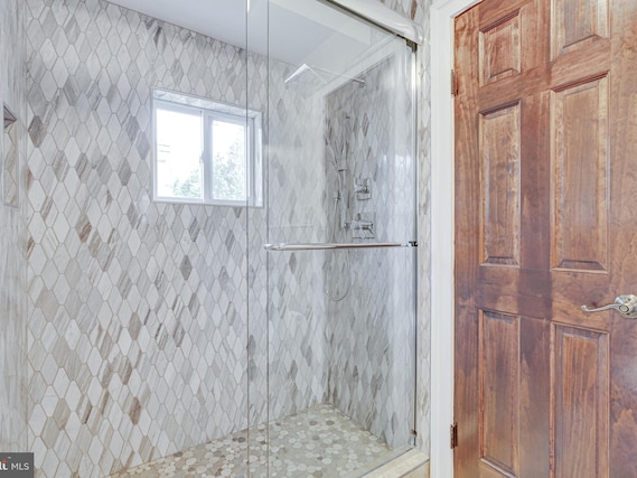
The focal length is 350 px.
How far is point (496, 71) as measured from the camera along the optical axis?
1.40m

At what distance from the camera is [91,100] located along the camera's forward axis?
1901mm

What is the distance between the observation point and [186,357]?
2182 mm

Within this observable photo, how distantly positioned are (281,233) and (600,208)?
1121mm

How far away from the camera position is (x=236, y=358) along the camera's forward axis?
2.36 metres

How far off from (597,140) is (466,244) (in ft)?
1.89

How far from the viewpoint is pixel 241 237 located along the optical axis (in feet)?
7.84

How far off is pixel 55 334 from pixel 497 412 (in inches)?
83.2

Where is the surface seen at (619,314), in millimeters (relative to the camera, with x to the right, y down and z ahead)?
(904, 225, 1070)

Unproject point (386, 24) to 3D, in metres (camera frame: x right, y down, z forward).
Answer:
(0.32, -1.00, 1.64)

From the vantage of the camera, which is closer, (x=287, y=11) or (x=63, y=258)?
(x=287, y=11)

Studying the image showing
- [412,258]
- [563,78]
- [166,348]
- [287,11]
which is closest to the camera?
[563,78]

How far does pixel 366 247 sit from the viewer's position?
1.72m

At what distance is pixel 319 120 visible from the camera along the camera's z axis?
65.2 inches

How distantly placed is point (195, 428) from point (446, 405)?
1.53 meters

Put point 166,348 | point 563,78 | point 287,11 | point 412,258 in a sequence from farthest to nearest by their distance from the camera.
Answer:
point 166,348 → point 412,258 → point 287,11 → point 563,78

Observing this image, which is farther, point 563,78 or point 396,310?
point 396,310

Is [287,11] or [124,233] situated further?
[124,233]

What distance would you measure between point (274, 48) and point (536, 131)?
3.52 ft

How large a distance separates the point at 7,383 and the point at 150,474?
3.19ft

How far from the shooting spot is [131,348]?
2003 millimetres

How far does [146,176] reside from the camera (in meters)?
2.07

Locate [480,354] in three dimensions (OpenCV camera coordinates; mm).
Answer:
(677, 481, 1482)
